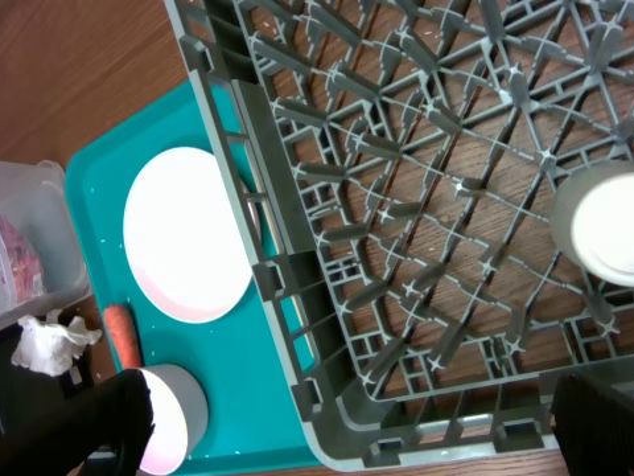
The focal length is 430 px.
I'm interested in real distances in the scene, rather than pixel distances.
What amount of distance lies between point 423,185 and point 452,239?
51 mm

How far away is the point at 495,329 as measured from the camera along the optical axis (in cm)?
33.5

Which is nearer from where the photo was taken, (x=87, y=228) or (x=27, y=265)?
(x=27, y=265)

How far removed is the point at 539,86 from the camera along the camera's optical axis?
0.305m

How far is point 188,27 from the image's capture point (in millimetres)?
350

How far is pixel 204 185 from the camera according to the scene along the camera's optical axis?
46.5cm

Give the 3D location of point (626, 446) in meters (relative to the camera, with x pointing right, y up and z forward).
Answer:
(0.052, -0.035, 0.067)

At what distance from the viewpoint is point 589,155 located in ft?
0.964

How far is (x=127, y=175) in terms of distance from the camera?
0.530 meters

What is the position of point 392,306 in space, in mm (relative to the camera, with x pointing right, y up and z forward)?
(68, -61, 379)

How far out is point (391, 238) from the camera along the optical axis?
374 millimetres

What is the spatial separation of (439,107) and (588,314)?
0.185 m

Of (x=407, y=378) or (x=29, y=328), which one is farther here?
(x=29, y=328)

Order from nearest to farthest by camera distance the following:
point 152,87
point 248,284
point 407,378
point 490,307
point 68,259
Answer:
1. point 490,307
2. point 407,378
3. point 248,284
4. point 152,87
5. point 68,259

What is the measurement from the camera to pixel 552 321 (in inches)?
12.21

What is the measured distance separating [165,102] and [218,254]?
0.174 m

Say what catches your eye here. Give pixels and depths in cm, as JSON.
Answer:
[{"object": "white cup", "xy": [630, 229], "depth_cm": 19.3}, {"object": "rack wall", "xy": [279, 291], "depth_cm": 34.0}]

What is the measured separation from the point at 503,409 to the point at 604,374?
0.072 meters
